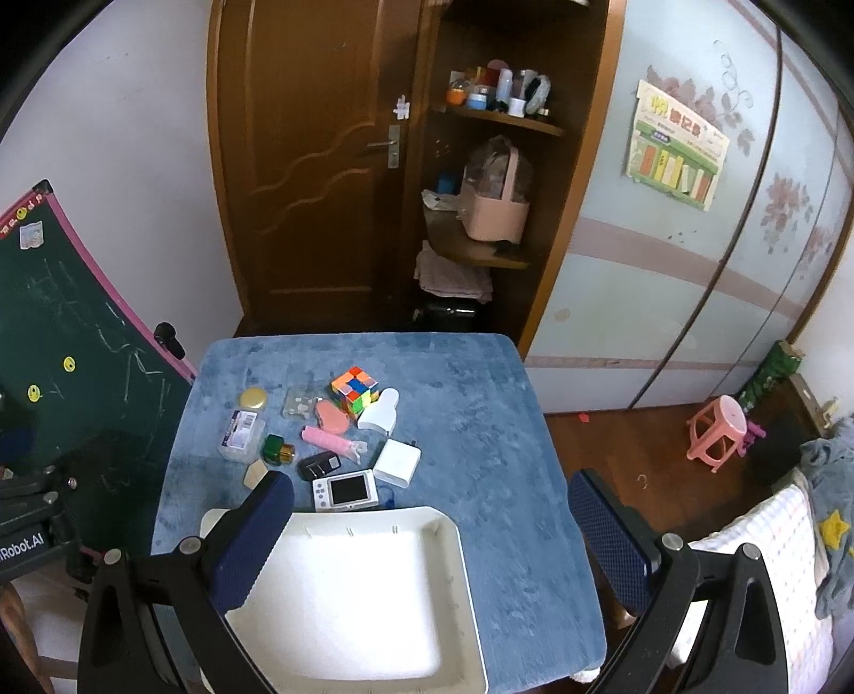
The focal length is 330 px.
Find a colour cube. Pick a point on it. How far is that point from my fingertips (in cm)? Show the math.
Where the fingertips would meet: pixel (435, 468), depth ≈ 12.9 cm
Colour cube: pixel (354, 388), depth ≈ 50.1 cm
Ahead = object depth − fingertip depth = 50.1 − 12.9 = 37.2 cm
Right of the fingertips ≈ -12.2 cm
Down from the fingertips ≈ -1.9 cm
Straight-line distance = √(ahead² + right² + down²) = √(37.2² + (-12.2)² + (-1.9)²) = 39.2 cm
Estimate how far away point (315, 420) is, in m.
0.51
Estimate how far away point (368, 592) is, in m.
0.35
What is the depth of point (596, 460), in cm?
127.4
